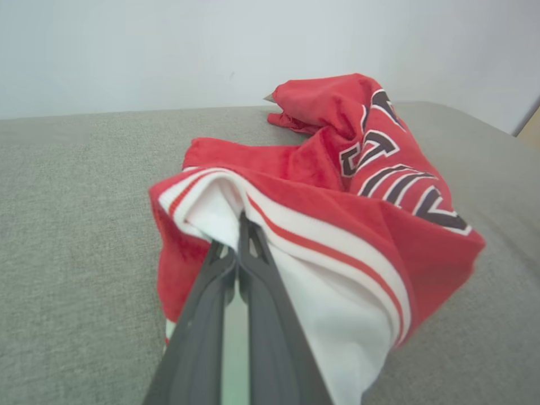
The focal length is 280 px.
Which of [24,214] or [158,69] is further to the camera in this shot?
[158,69]

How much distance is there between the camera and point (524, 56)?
899 millimetres

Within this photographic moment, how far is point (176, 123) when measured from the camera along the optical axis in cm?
31.0

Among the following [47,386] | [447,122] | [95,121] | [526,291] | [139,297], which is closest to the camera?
[47,386]

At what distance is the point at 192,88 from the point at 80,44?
0.191 meters

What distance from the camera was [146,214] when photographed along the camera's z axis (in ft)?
0.605

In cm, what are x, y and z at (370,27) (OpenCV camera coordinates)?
(21.1, -36.9, 60.7)

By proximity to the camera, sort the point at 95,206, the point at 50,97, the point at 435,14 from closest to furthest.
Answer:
the point at 95,206 → the point at 50,97 → the point at 435,14

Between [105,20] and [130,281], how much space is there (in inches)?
17.10

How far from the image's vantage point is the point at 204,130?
30.5cm

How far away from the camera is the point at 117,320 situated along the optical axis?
0.129 meters

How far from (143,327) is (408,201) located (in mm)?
156

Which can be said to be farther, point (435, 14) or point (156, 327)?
point (435, 14)

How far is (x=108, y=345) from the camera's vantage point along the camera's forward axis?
0.120m

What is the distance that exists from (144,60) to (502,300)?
0.546 m

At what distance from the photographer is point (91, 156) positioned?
8.85 inches

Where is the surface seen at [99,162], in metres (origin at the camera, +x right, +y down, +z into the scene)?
(-0.148, -0.036, 0.219)

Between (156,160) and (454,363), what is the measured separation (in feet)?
0.861

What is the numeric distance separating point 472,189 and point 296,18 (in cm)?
42.5

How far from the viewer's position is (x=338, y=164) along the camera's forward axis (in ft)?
0.693

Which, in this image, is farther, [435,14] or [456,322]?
[435,14]

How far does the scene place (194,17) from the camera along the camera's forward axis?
1.445 feet

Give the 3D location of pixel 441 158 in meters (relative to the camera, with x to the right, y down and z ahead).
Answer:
(0.215, -0.056, 0.368)
